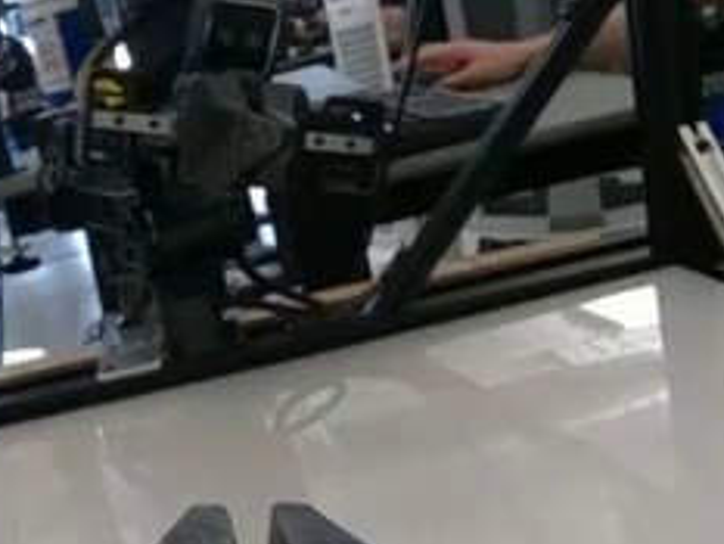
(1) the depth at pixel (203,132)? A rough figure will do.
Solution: 58 cm
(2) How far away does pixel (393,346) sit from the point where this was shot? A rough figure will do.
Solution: 73 cm
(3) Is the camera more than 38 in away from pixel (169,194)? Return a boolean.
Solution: false
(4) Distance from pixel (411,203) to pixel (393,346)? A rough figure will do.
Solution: 39 cm
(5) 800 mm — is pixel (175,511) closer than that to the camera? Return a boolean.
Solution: true
